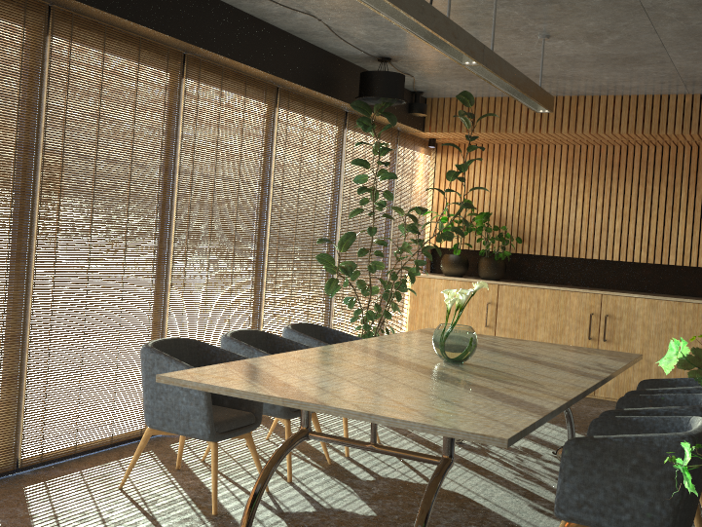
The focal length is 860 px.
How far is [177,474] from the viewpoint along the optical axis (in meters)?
5.86

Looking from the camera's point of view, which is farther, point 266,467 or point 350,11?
point 350,11

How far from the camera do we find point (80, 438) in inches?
239

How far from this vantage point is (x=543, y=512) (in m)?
5.77

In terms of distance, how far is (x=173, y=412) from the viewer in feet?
17.3

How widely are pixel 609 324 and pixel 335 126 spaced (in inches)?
159

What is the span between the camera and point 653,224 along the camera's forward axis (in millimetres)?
10750

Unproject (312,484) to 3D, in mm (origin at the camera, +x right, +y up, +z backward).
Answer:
(-269, -1503, -5923)

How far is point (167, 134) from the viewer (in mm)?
6645

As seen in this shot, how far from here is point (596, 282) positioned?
11.2 m

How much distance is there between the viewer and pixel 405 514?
5.46 metres

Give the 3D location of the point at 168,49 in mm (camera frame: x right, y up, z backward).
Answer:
(-1410, 1660, -6566)

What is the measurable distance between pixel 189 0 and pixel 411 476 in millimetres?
3881

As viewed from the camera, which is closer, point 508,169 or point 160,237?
point 160,237

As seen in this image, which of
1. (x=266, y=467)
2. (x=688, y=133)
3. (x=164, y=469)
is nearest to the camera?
(x=266, y=467)

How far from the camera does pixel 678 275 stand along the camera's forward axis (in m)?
10.8

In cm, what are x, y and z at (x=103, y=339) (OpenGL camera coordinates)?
(-179, -55, -618)

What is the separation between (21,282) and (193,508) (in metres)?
1.80

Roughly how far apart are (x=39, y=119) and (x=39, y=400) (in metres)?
1.86

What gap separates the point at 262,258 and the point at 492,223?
176 inches

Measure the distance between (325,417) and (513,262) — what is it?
455cm

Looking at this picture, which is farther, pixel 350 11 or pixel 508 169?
pixel 508 169

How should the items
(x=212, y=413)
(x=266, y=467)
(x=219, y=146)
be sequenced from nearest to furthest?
(x=266, y=467) < (x=212, y=413) < (x=219, y=146)
